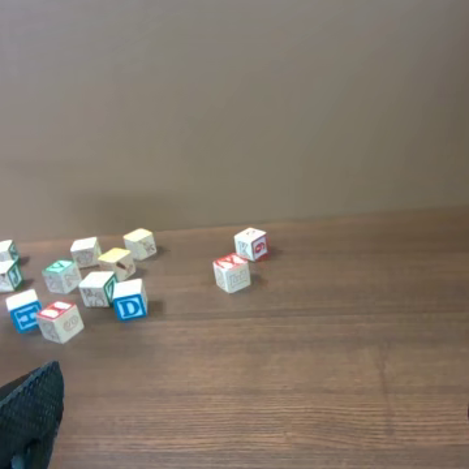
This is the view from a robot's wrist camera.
If I tell someone standing where the camera is to look right of the pale block at <232, 269> to find the wooden cube at <57, 318>, is that correct advice? No.
Going by the picture, should the wooden cube at <57, 318> be shifted right or left to make it less off-centre? Right.
If the arm on the image's left takes whichever of the two is further left, which does it take, the blue-marked cube at <130, 293> or the pale block at <232, 269>? The blue-marked cube.
Would the blue-marked cube at <130, 293> survive a crop that discards the right half of the image? Yes.
